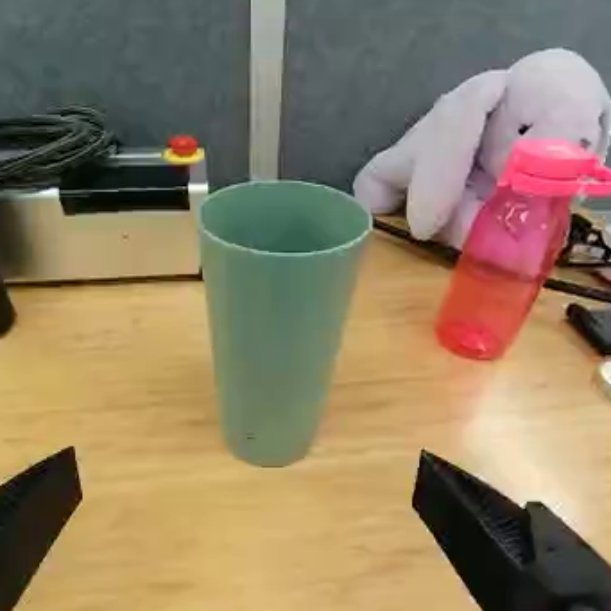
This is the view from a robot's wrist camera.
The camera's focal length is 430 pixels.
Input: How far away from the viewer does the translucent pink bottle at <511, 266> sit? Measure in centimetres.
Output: It's about 32.8 centimetres away.
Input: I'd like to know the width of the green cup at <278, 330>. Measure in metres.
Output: My estimate is 0.074 metres.
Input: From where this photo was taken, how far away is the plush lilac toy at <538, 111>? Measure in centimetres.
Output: Looks like 39.0 centimetres.
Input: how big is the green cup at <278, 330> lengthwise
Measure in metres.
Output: Roughly 0.176 metres.
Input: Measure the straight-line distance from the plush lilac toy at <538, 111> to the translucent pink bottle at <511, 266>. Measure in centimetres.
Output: Roughly 18.2 centimetres.
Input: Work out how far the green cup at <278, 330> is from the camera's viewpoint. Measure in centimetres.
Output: The depth is 21.4 centimetres.
